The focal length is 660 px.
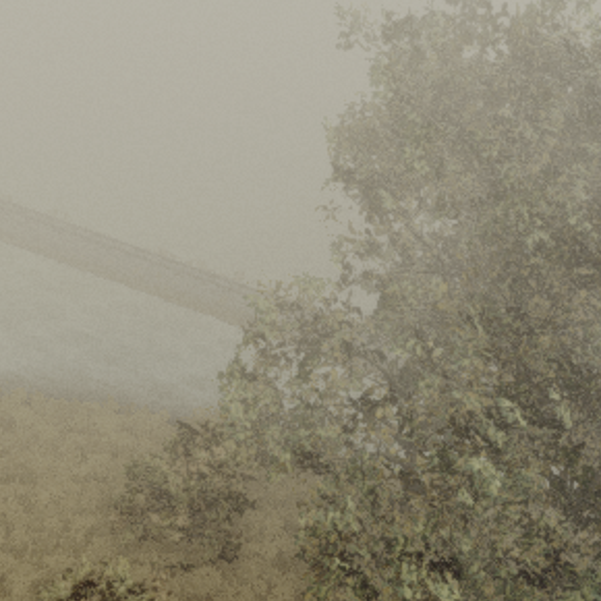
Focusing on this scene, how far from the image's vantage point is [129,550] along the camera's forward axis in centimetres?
1689

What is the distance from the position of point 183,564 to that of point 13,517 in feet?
12.9

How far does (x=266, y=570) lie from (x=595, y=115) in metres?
13.2

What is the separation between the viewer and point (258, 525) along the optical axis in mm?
18792

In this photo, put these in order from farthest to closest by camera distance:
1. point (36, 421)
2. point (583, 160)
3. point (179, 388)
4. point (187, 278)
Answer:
1. point (187, 278)
2. point (179, 388)
3. point (36, 421)
4. point (583, 160)

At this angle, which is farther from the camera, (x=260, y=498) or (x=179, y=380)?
(x=179, y=380)

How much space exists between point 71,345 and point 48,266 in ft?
31.1

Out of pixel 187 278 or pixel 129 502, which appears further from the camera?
pixel 187 278

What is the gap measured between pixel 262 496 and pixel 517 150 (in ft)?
42.2

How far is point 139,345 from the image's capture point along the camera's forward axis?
28.9 metres

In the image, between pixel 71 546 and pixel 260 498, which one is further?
pixel 260 498

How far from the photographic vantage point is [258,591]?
54.7 feet

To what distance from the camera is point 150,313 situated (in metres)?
32.8

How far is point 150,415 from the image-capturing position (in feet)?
73.2

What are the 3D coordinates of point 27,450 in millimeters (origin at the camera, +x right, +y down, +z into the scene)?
(-7017, 3790, 18871)

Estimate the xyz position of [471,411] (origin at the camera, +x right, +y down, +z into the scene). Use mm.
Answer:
(3275, 2012, 12455)

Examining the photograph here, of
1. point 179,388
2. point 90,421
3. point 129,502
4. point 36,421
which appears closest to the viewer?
point 129,502

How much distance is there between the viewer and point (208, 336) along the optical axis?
1273 inches

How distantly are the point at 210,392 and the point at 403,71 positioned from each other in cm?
1658

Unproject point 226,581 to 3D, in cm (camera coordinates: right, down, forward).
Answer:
(-156, 634, 1635)
